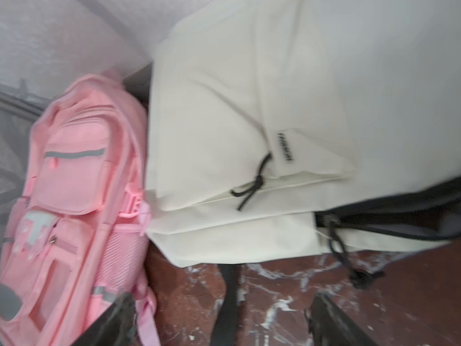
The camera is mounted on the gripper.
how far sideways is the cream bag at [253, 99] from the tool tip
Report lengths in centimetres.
Compared with the fingertips, the cream bag at [253, 99] sits off to the side by 3.5 centimetres right.

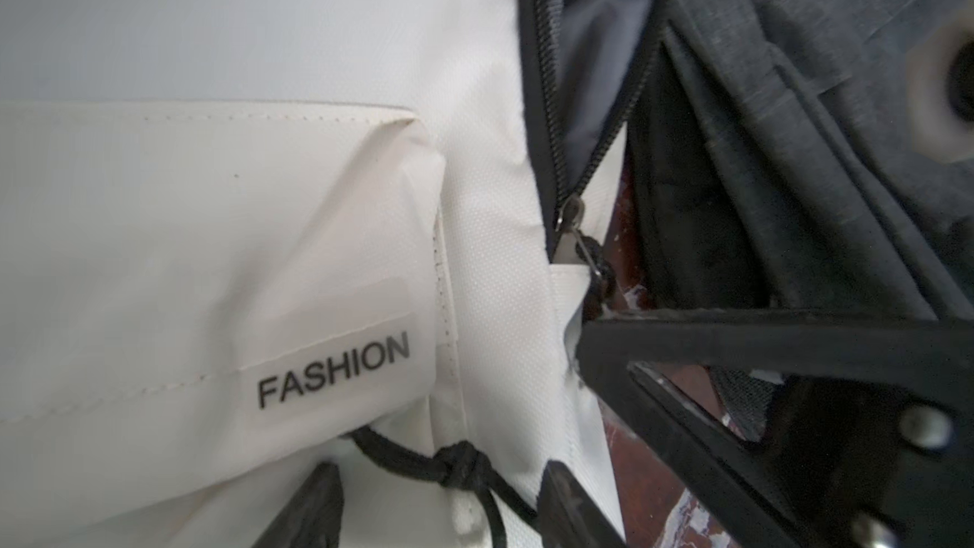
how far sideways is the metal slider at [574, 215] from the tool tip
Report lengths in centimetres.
Compared with the fingertips, the metal slider at [574, 215] sits off to the side by 3.8 centimetres right.

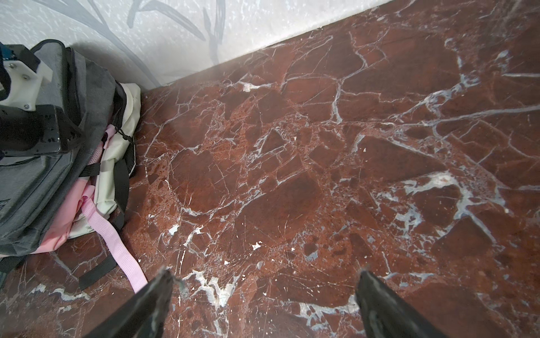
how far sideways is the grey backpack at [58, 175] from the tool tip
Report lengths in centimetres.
Compared with the fingertips, the grey backpack at [58, 175] sits off to the side by 36.9 centimetres left.

